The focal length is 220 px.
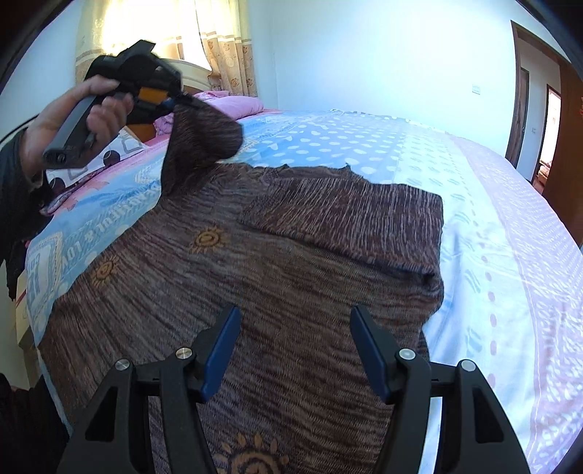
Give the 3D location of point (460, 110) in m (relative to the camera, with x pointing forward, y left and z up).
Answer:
(1.282, -1.488, 1.256)

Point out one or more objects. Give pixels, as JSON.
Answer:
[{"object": "bed", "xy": [491, 255]}]

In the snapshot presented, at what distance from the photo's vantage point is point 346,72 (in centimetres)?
158.3

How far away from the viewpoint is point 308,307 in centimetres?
17.1

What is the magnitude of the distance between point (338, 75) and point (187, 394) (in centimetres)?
239.8

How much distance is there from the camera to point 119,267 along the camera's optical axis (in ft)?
0.72

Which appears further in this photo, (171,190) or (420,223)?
(171,190)

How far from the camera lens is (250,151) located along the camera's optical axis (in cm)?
51.5

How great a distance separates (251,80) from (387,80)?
1227 mm

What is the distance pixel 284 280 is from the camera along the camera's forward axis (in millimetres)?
193

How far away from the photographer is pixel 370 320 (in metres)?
0.09

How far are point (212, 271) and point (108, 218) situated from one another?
0.32 metres

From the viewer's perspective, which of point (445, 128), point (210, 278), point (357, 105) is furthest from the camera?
point (357, 105)

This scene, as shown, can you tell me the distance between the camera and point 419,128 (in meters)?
0.84

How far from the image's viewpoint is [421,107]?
147.5cm

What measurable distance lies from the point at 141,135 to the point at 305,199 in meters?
1.28

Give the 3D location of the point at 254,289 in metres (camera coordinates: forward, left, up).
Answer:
(0.184, 0.033, -0.032)

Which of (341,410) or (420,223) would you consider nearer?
(341,410)
